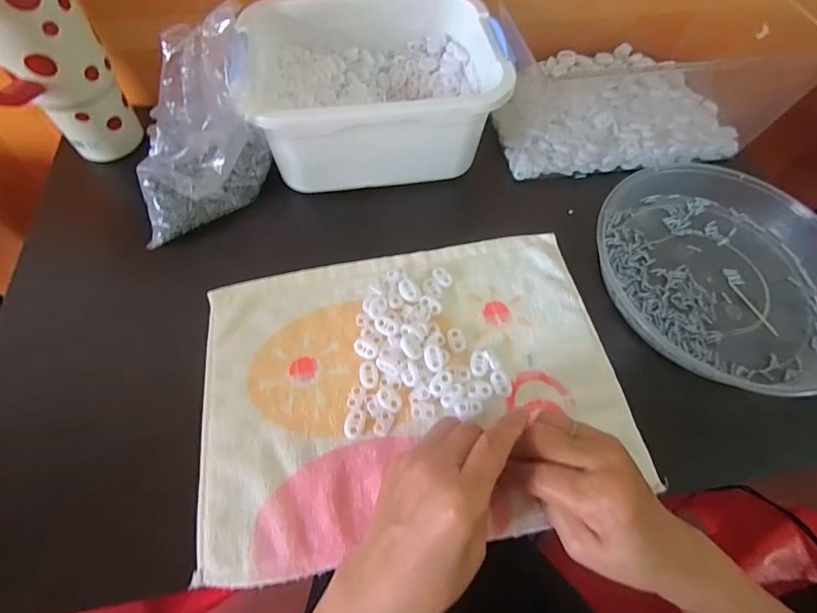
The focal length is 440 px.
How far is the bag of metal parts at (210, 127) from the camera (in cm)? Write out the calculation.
Endpoints: (173, 26), (214, 220)
Physical size ≈ 18.6 cm
Size in the image = √((214 - 173)² + (220 - 26)²) = 198 px
Distance = focal length × physical size / size in the image = 440 × 18.6 / 198 = 41.3 cm
